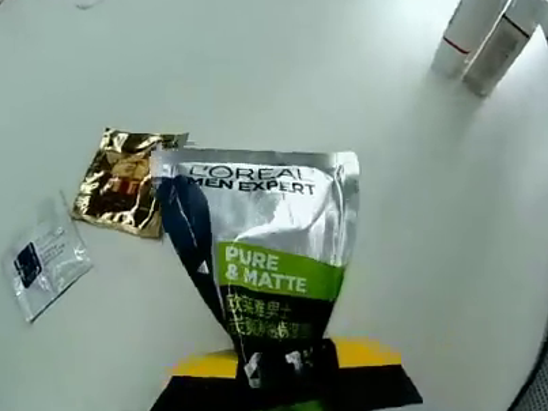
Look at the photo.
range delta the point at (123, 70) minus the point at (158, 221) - 2 inches.
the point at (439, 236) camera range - 6 inches.
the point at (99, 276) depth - 5 inches.
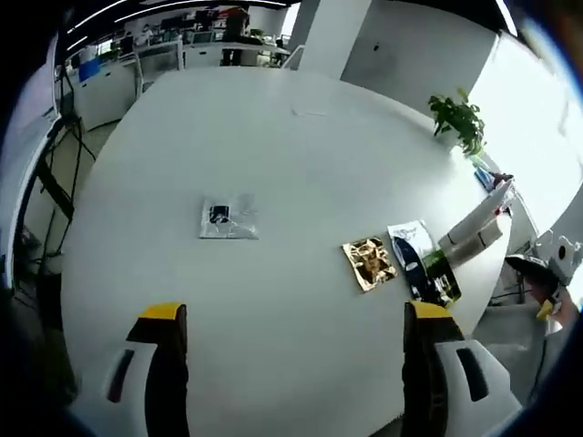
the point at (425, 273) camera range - 9 inches.
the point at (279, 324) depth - 6 inches.
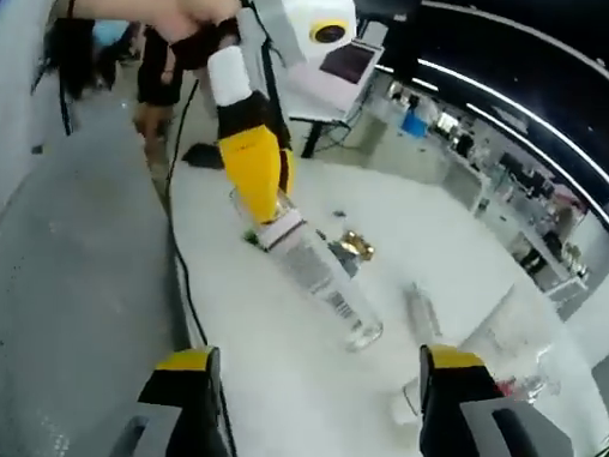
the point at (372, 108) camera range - 129 inches.
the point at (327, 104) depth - 27 inches.
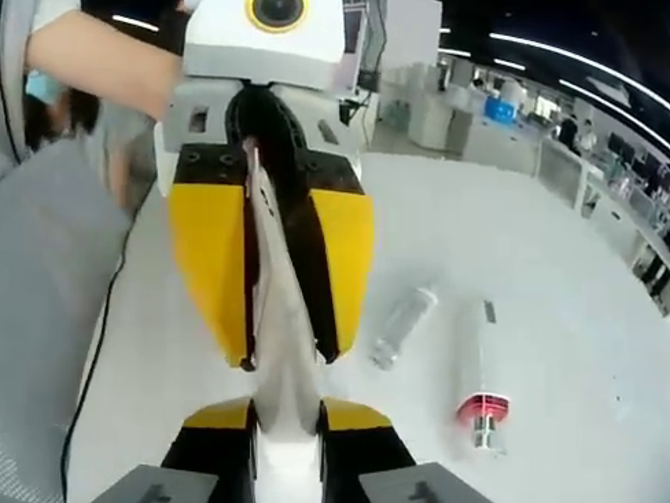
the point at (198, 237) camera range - 3 inches.
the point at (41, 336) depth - 6 inches.
